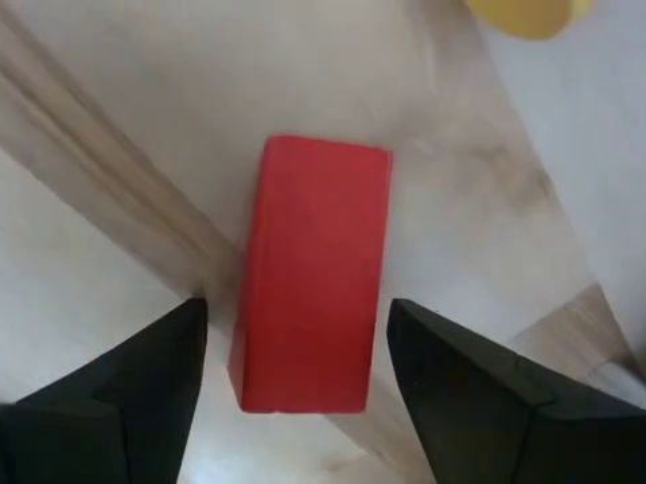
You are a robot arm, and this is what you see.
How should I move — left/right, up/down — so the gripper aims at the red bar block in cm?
Right: 0.1 cm / up: 1.7 cm.
